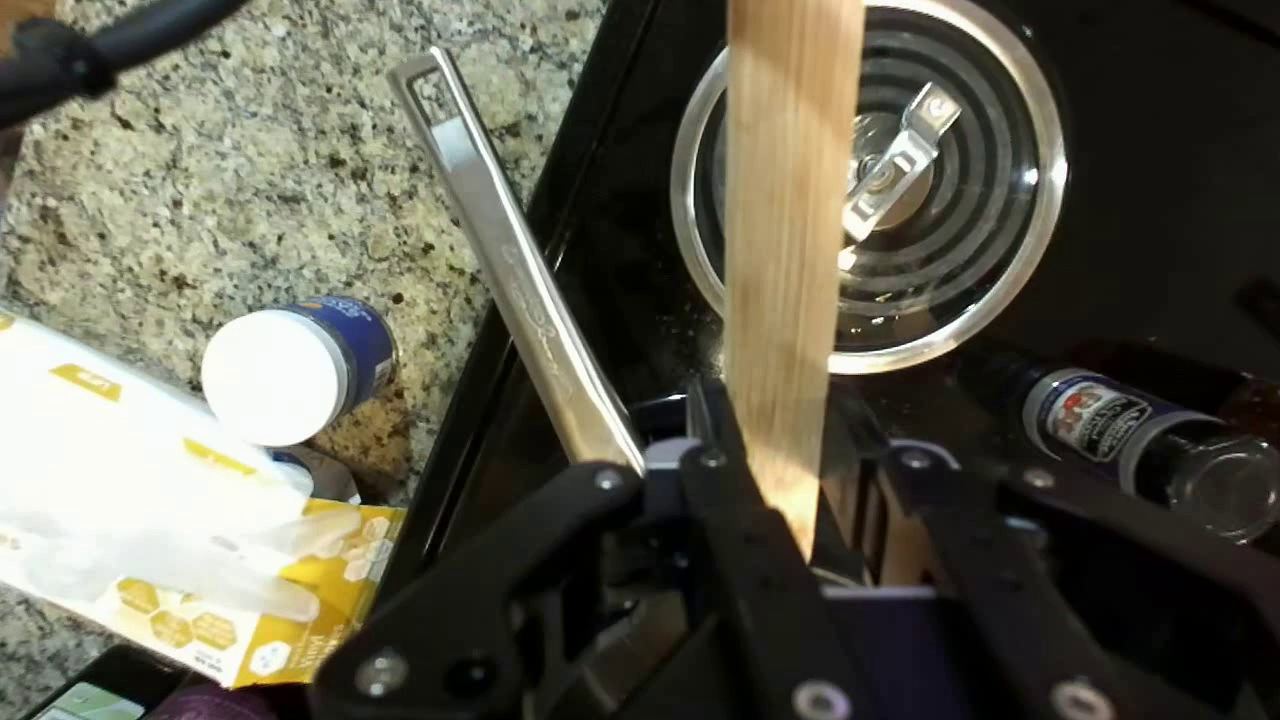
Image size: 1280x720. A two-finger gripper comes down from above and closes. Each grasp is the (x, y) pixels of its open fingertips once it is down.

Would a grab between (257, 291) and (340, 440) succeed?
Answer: Yes

